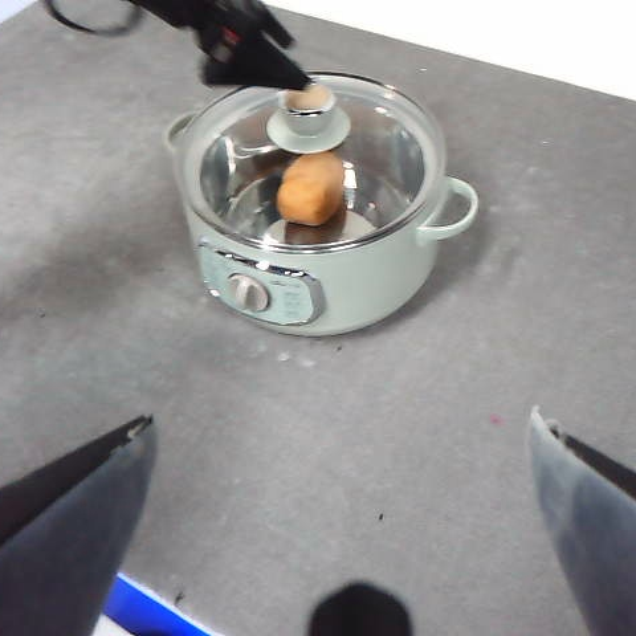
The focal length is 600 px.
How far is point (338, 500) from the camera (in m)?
0.486
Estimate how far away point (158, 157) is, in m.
0.732
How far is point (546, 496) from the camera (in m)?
0.123
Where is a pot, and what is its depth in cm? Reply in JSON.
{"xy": [337, 277], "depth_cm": 49.2}
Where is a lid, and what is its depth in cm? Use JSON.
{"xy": [390, 153], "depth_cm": 58.9}
